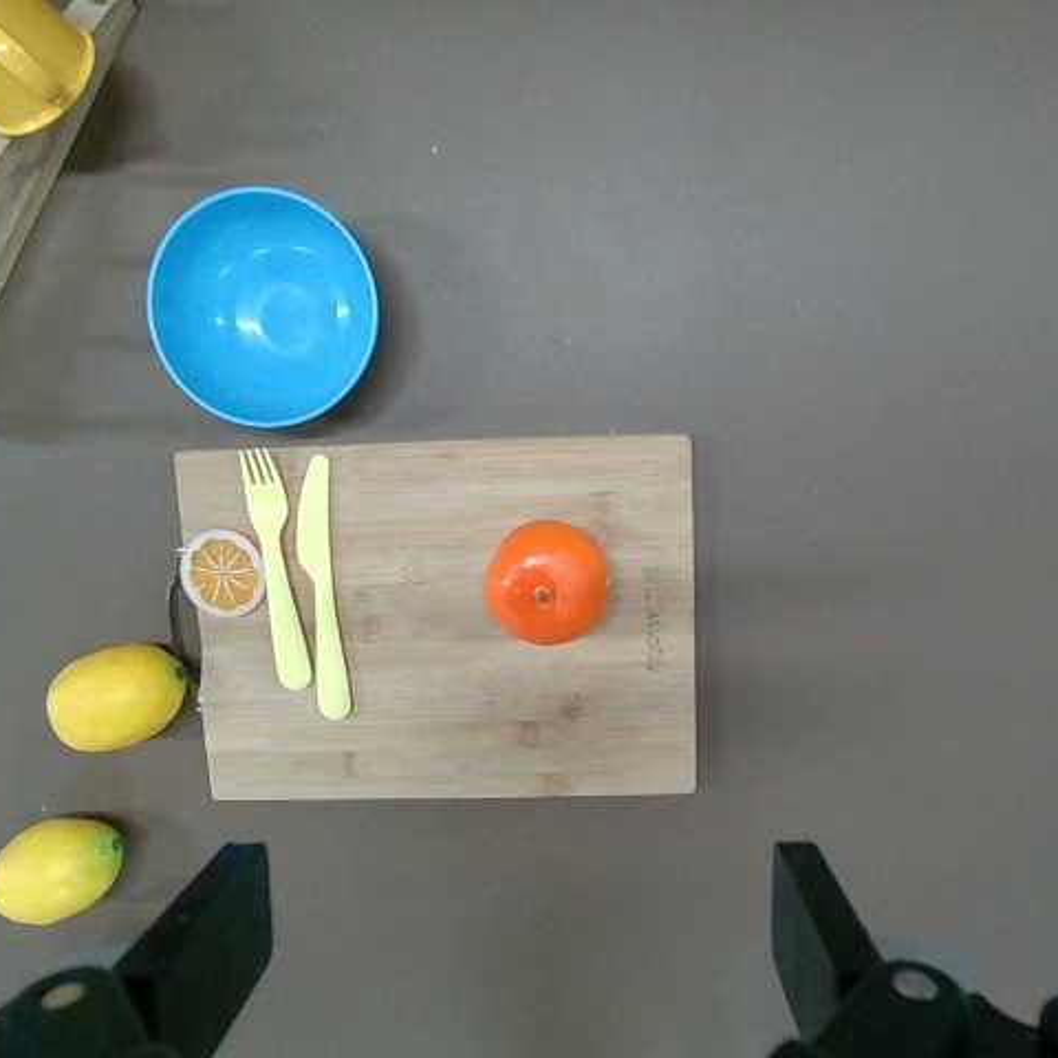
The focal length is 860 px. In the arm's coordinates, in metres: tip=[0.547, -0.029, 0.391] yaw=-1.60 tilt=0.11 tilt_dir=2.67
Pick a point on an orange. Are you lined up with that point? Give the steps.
Orange: at (549, 574)
Where the gripper would land: (589, 524)
Offset right in the image ≈ -0.020 m
Offset up in the image ≈ -0.019 m
Image right, in the arm's axes = (cos(yaw), sin(yaw)) = (cos(-1.60), sin(-1.60)) = (-0.029, -1.000)
Image up, in the arm's axes = (-sin(yaw), cos(yaw)) = (1.000, -0.029)
Move = offset right · image right + offset up · image up = -0.020 · (-0.029, -1.000) + (-0.019) · (1.000, -0.029) = (-0.018, 0.021) m
New position = tip + move = (0.547, -0.029) + (-0.018, 0.021) = (0.529, -0.008) m
Distance to move = √((-0.018)² + 0.021²) = 0.028 m
Lined up (within 0.02 m)? 0.028 ≥ 0.02, so no
